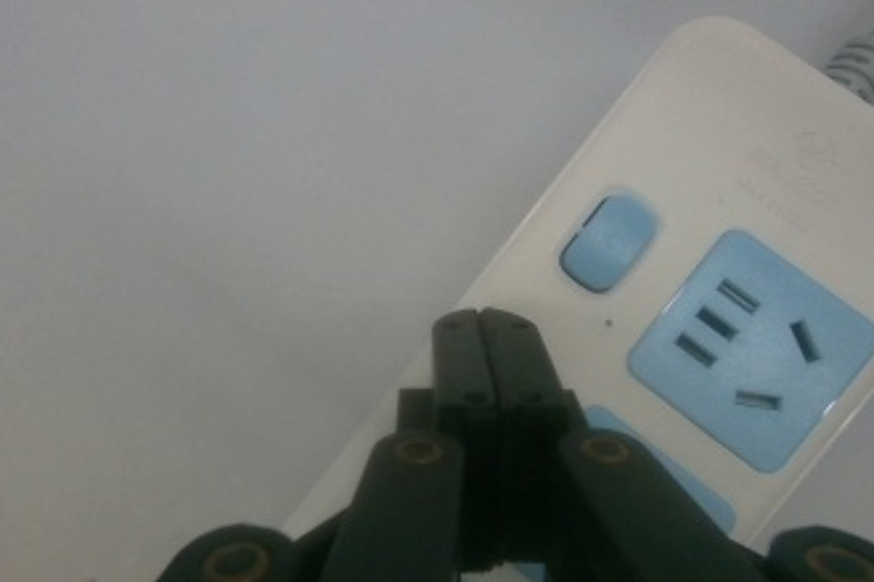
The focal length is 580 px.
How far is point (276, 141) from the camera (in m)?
0.151
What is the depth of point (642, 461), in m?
0.067
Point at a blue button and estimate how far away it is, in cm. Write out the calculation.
Position in the image: (602, 252)
Endpoints: (579, 281), (641, 201)
Apparent size = √((641 − 579)² + (281 − 201)²) = 101 px
True size ≈ 1.9 cm
Depth = focal length × true size / apparent size = 580 × 1.9 / 101 = 10.9 cm
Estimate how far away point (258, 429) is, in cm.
14.8
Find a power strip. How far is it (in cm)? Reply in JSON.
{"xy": [745, 244], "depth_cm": 10.8}
